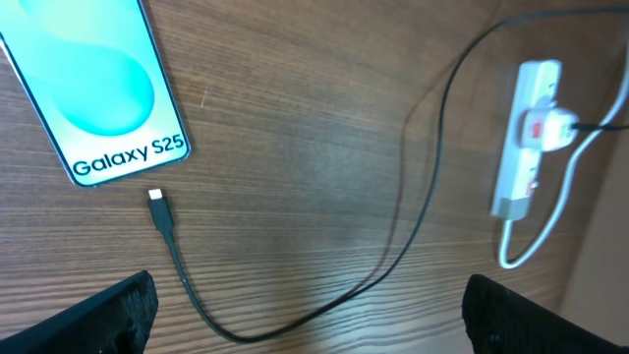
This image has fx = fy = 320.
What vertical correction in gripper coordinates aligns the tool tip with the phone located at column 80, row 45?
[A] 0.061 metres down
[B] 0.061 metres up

B

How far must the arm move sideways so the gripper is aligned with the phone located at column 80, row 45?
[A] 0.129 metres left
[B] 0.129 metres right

A

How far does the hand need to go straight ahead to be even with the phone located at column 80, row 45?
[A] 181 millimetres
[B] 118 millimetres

B

